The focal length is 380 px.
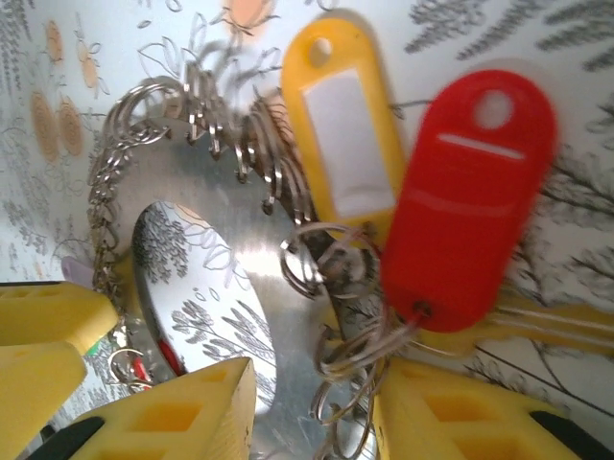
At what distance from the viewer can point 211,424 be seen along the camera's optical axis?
0.061 metres

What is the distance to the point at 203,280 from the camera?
0.136 m

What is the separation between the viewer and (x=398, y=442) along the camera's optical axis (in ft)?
0.232

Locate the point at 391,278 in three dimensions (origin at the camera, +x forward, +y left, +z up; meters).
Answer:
(0.076, -0.017, -0.010)

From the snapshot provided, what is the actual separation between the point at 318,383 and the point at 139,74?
12.1cm

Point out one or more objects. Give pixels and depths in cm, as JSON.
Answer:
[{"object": "red-tagged key", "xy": [465, 201], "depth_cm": 6.5}]

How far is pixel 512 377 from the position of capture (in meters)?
0.071

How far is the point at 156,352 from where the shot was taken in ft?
0.580

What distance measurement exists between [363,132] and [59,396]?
12.9 centimetres

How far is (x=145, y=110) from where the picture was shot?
0.441 ft

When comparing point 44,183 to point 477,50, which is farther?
point 44,183

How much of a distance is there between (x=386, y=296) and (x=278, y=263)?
33 millimetres

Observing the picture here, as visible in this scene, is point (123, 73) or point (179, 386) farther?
point (123, 73)

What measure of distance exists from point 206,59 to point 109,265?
0.399ft

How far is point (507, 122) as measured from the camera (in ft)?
0.196

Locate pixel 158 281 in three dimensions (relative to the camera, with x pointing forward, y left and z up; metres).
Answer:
(0.161, 0.065, -0.022)

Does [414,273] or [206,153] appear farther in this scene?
[206,153]

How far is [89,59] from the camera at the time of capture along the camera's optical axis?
157 mm
